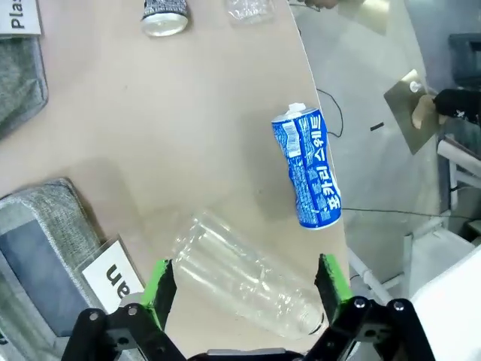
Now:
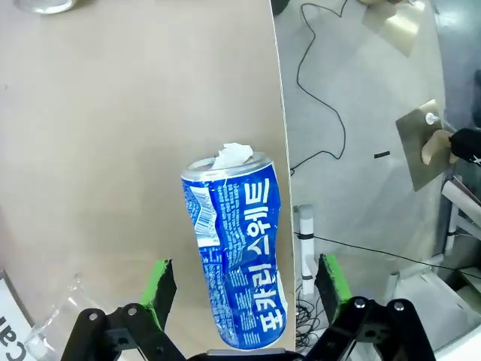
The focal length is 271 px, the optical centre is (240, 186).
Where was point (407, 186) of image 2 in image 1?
[405, 151]
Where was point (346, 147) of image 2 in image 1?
[345, 125]
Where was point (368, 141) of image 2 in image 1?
[363, 116]
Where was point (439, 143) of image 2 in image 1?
[426, 107]
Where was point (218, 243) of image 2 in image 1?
[300, 153]
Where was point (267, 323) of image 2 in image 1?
[331, 203]
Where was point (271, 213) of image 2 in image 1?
[323, 135]
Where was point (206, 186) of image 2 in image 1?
[292, 120]
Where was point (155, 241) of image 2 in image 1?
[251, 173]
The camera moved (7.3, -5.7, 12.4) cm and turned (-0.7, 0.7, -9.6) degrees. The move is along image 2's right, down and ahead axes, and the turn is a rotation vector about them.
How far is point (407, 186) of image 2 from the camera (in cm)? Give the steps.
Same point in image 1: (405, 151)
Lens distortion: too large to triangulate
Estimated depth ~ 114.6 cm
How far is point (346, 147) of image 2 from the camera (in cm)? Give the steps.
Same point in image 1: (345, 125)
Lens distortion: too large to triangulate
Estimated depth ~ 107.4 cm
